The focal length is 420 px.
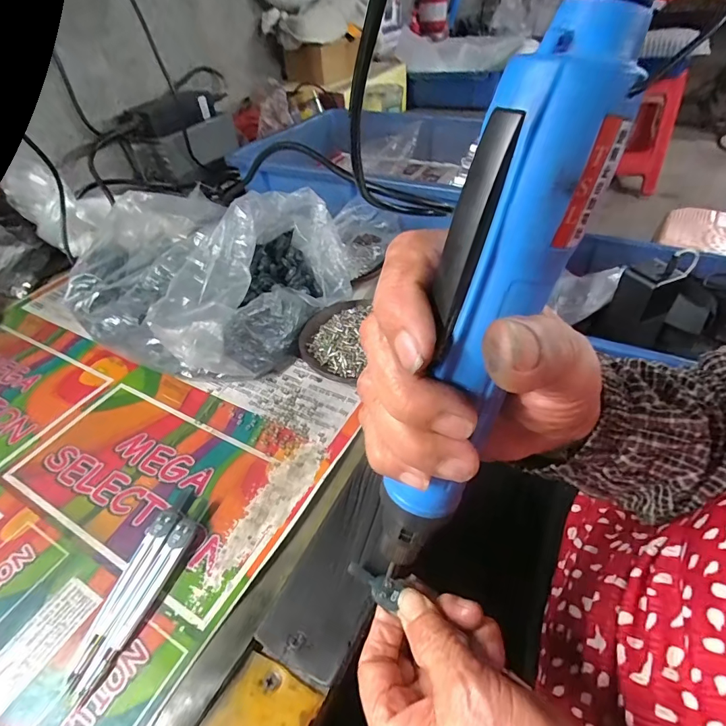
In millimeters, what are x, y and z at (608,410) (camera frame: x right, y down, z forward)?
(108, 21, 182)

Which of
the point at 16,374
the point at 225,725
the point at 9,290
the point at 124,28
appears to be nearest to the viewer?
the point at 225,725

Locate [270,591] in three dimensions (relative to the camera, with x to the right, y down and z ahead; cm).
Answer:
(-5.4, 13.3, 24.2)

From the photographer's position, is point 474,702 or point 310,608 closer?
point 474,702

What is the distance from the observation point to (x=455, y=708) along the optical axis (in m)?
0.171

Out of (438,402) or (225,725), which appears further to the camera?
(225,725)

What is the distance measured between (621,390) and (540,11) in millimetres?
2020

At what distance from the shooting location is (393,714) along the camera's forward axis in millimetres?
185

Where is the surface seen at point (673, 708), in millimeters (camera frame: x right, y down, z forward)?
(147, 163, 196)

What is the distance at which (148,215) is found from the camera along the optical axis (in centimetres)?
49.2

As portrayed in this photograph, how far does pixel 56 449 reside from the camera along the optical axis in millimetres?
333

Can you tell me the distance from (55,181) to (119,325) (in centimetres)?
23.6

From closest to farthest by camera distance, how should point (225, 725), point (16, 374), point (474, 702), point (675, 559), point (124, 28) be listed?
point (474, 702)
point (225, 725)
point (675, 559)
point (16, 374)
point (124, 28)

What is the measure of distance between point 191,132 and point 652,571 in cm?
75.6

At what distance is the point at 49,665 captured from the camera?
223mm

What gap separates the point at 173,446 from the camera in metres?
0.328

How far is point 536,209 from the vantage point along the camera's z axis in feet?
0.342

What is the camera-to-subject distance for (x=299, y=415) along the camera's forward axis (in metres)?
0.341

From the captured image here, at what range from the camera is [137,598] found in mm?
244

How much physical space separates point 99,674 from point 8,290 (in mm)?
485

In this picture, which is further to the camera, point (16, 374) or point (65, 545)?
point (16, 374)

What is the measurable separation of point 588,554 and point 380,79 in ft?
3.391

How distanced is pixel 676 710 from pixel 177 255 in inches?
20.05
